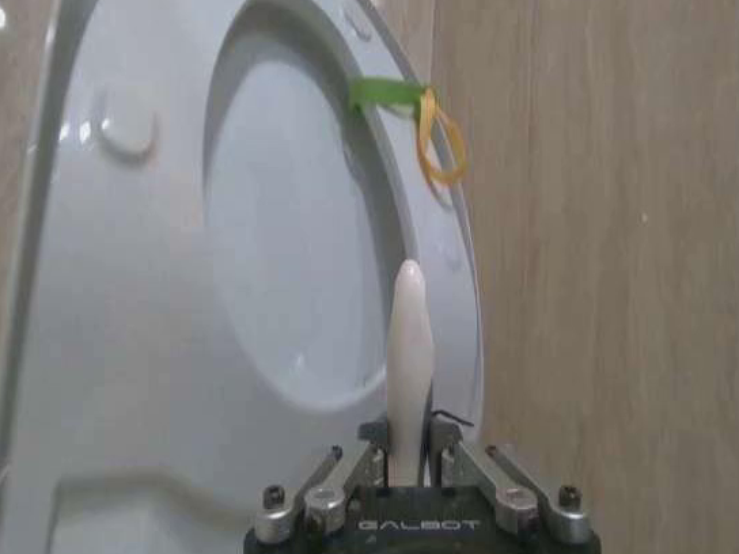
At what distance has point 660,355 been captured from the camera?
0.567 metres

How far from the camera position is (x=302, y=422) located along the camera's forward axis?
334 millimetres

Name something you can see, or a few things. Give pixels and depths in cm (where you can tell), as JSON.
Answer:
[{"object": "lid", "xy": [158, 304], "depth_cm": 27.2}, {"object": "handle", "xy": [410, 355]}]

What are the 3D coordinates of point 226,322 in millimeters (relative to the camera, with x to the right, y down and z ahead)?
(-94, 23, 294)

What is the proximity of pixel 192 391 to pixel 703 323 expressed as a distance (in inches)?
23.32

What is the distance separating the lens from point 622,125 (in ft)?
2.160

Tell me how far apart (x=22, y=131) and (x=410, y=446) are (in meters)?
0.530

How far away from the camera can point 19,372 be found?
0.237 m

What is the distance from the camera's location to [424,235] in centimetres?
43.4

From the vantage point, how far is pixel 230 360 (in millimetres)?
296

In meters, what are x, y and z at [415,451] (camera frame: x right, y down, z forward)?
(0.019, 0.054, 0.178)

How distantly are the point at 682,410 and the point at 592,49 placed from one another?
451mm

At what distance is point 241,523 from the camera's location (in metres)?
0.328

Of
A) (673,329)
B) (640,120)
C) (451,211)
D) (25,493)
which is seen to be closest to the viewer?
(25,493)

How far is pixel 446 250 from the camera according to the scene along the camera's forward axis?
0.446 meters

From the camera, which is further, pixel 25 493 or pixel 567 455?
pixel 567 455

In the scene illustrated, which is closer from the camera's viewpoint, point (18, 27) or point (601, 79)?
point (18, 27)

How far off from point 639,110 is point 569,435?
380mm
